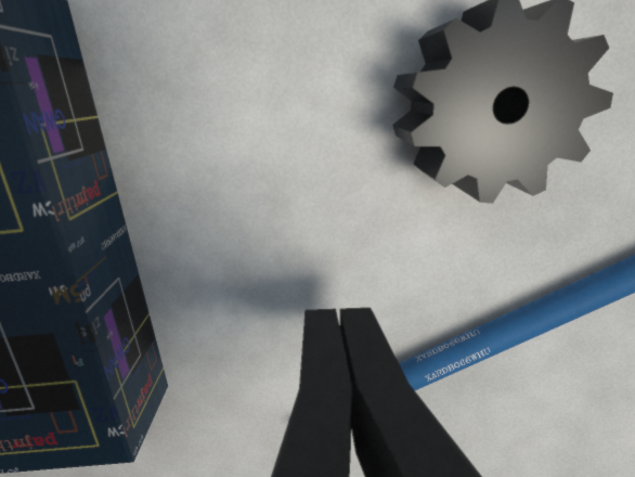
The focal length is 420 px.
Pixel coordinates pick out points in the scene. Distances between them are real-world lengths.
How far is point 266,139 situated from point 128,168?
1.53 inches

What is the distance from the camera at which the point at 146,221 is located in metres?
0.119

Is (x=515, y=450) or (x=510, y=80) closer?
(x=510, y=80)

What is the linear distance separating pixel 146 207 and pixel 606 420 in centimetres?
17.0

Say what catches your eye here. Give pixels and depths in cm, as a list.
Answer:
- gear (522, 107): 9.4 cm
- pen (532, 320): 12.4 cm

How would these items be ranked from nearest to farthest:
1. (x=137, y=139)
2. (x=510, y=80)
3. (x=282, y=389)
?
(x=510, y=80)
(x=137, y=139)
(x=282, y=389)

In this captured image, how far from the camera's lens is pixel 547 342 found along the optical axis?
137mm

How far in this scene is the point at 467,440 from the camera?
0.150 m

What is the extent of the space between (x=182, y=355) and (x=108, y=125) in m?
0.073

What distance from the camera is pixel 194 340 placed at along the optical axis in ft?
0.436

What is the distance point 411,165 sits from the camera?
0.380 ft

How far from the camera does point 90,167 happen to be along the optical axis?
0.334 ft

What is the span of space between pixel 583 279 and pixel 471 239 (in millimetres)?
36

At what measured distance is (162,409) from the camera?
142 millimetres

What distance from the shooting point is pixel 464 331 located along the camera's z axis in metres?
0.135

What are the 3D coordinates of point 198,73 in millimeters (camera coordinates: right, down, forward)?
(-30, -42, 106)

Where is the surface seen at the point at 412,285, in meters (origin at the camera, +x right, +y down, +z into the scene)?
(0.029, 0.014, 0.129)

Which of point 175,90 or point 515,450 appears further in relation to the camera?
point 515,450
